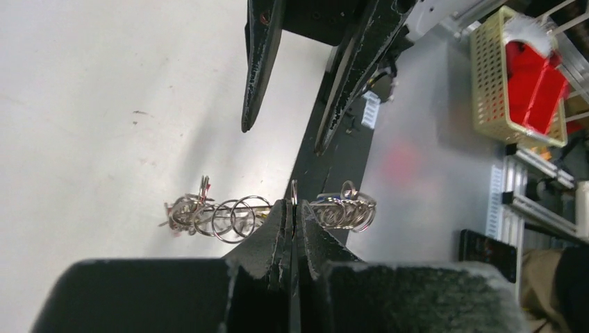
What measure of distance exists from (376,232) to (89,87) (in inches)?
19.05

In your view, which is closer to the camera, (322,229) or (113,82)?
(322,229)

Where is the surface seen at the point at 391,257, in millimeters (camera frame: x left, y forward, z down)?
(-164, 534, 157)

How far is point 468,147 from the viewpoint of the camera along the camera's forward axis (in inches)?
26.41

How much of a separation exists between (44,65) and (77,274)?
468mm

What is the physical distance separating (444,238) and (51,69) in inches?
27.21

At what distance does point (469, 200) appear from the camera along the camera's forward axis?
25.31 inches

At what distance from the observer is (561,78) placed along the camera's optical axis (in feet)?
2.13

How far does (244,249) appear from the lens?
0.279ft

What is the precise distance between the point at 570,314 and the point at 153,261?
1.01 meters

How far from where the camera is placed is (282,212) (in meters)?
0.12

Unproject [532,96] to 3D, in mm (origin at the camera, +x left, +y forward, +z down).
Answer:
(-480, 612, -149)

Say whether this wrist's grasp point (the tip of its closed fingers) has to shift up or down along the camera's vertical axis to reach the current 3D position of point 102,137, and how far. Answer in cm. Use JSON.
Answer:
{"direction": "up", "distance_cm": 6.0}

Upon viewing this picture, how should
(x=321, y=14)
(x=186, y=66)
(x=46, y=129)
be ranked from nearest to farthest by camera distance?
(x=321, y=14)
(x=46, y=129)
(x=186, y=66)

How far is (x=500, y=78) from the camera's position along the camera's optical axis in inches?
25.12

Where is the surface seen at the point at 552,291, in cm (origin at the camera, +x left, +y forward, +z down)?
(-65.4, 76.7, 31.6)

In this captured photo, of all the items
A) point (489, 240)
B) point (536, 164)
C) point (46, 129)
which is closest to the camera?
point (46, 129)

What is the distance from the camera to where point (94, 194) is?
0.37 meters

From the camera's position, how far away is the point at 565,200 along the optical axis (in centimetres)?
79.4

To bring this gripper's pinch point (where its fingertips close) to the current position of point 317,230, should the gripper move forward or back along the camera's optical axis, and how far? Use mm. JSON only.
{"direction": "back", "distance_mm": 48}

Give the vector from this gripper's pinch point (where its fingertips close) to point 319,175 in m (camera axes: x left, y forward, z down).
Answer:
(-0.035, 0.353, -0.008)

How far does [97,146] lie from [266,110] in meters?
0.24

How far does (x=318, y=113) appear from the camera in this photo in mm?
523

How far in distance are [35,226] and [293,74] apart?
410 mm

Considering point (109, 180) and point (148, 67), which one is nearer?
point (109, 180)

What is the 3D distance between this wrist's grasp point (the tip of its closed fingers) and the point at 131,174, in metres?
0.33

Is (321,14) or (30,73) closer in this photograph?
(321,14)
